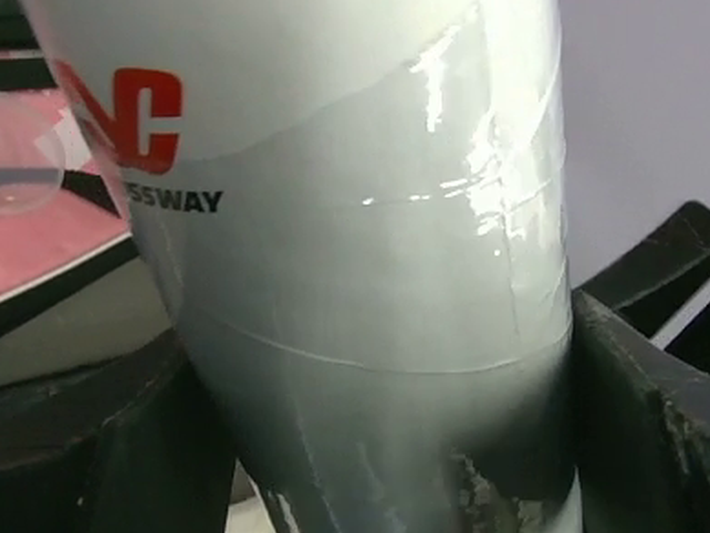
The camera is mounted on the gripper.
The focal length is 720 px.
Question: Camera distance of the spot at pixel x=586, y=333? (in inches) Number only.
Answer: 4.7

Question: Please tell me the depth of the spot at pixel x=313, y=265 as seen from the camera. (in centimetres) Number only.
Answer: 8.0

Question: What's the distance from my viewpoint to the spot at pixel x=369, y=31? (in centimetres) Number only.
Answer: 6.6

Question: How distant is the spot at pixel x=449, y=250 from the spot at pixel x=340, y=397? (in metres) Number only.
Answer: 0.024

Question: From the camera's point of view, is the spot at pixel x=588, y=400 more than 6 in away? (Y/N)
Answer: N

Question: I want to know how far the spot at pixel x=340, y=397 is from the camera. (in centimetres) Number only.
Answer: 9.2

